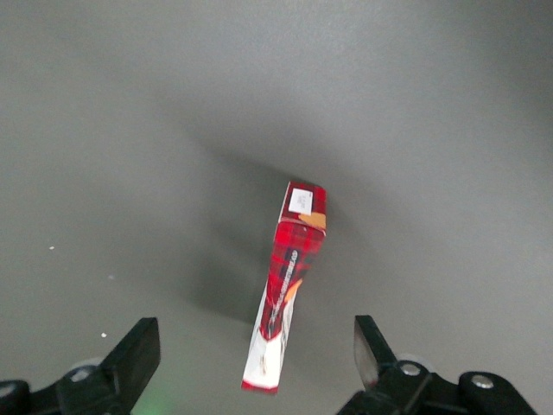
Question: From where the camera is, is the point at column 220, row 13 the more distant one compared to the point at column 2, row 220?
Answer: No.

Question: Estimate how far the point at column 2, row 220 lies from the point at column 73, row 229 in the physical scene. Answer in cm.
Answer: 9.4

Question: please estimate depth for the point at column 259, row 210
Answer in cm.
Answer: 39.0

